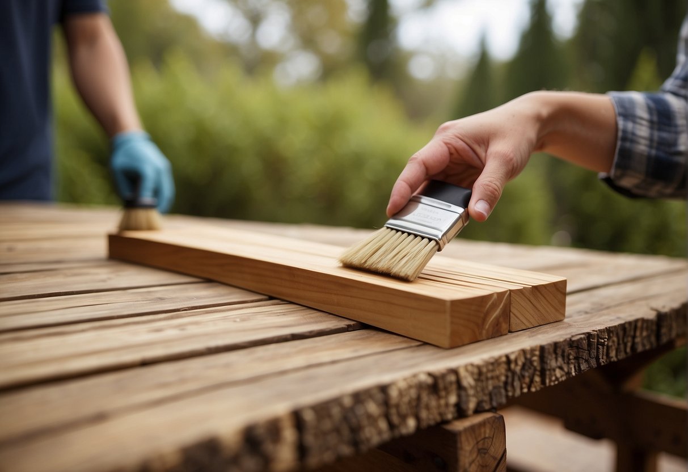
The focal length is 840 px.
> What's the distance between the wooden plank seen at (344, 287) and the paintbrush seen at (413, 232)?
~2.7 inches
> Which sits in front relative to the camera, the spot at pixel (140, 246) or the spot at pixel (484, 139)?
the spot at pixel (484, 139)
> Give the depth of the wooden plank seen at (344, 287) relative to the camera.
About 24.2 inches.
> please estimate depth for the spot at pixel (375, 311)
Somewhere near 23.5 inches.
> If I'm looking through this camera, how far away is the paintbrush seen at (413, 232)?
The depth is 25.0 inches.
